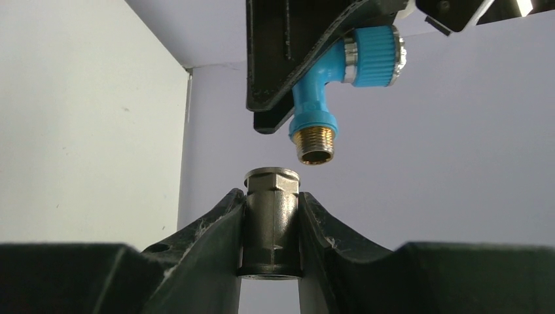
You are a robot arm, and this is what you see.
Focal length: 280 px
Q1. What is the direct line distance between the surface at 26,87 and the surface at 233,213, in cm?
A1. 51

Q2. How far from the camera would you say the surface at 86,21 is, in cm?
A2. 56

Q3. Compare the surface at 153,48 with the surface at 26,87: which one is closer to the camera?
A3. surface at 26,87

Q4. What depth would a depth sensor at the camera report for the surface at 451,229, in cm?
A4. 67

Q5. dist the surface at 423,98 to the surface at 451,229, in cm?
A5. 36

